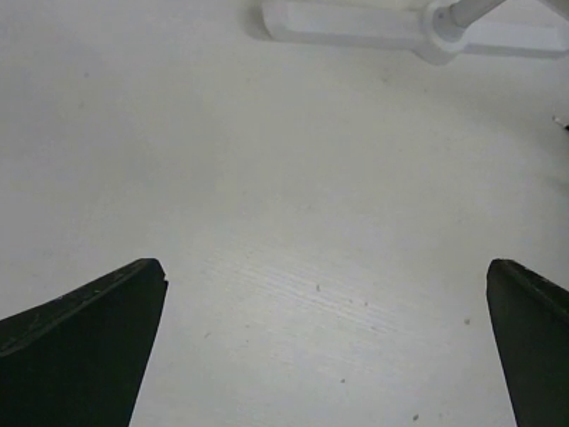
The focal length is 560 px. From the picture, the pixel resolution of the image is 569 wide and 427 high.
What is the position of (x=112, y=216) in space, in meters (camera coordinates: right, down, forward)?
(-0.115, 0.002, 0.394)

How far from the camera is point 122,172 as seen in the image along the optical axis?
403mm

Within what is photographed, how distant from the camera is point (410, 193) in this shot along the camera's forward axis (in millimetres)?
484

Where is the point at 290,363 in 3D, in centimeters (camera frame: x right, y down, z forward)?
(0.5, 11.0, 41.0)

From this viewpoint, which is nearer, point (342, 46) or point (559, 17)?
point (342, 46)

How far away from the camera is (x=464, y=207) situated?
500 mm

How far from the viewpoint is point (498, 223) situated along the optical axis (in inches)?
20.11

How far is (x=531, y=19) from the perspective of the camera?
59.6 centimetres

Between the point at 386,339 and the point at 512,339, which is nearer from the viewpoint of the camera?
the point at 512,339

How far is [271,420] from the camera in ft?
1.295

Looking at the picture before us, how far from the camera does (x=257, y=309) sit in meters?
0.411

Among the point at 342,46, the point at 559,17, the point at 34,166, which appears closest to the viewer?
the point at 34,166

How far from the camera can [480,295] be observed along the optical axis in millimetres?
483

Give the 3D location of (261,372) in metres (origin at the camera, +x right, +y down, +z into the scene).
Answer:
(-0.015, 0.113, 0.401)

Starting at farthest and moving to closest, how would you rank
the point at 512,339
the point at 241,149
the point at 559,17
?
the point at 559,17
the point at 241,149
the point at 512,339

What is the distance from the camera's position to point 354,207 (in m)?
0.460

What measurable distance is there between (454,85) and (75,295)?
486 millimetres

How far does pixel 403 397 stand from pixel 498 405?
0.096 meters

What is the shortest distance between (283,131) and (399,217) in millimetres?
124

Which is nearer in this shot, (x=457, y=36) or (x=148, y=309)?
(x=148, y=309)

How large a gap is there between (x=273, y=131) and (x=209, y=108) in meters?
0.053

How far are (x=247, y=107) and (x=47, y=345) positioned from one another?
368 millimetres

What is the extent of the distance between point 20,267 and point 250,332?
6.06 inches
